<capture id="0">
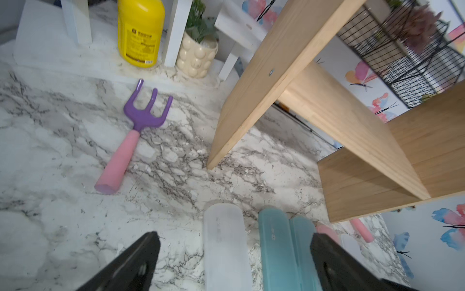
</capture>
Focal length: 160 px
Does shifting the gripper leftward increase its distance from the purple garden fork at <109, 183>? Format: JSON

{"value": false}

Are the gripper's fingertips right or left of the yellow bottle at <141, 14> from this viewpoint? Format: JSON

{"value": "right"}

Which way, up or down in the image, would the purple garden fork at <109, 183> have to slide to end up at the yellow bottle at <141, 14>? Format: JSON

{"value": "up"}

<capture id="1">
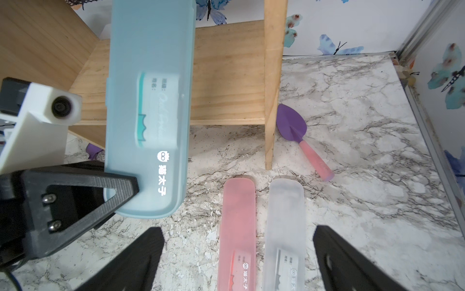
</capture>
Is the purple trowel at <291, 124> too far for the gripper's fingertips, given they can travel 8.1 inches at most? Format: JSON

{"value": true}

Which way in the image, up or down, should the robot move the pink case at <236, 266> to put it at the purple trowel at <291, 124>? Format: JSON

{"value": "up"}

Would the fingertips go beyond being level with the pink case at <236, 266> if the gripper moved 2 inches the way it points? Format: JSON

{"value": false}

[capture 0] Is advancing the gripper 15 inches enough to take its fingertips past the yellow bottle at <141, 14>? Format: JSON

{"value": true}

